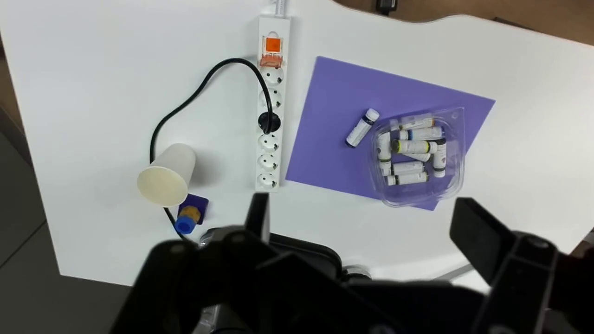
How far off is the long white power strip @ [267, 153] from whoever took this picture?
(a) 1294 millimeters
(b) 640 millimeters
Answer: (b)
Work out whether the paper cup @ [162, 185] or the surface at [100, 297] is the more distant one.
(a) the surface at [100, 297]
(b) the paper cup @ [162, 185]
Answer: (a)
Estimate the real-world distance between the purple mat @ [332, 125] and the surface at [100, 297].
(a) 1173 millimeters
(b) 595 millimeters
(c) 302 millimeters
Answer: (a)
